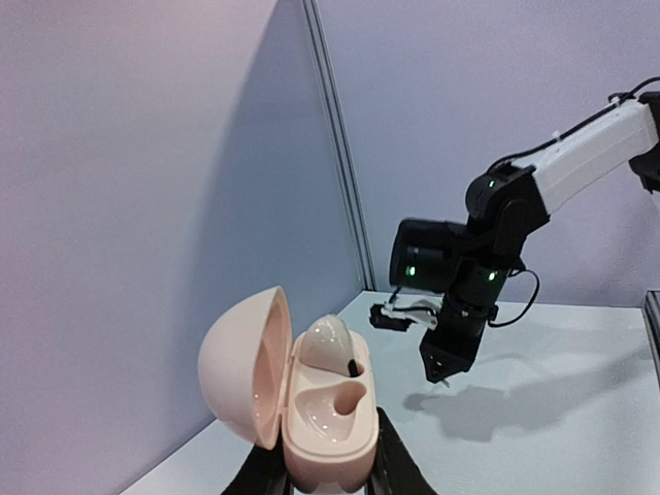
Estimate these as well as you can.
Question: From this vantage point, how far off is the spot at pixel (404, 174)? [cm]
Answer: 82.1

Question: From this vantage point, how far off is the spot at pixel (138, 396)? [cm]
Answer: 45.4

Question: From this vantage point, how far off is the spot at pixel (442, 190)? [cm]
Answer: 77.7

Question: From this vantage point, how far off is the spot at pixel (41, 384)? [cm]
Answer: 33.4

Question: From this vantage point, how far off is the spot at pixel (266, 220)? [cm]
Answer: 68.4

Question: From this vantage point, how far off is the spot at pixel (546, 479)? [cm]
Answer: 30.6

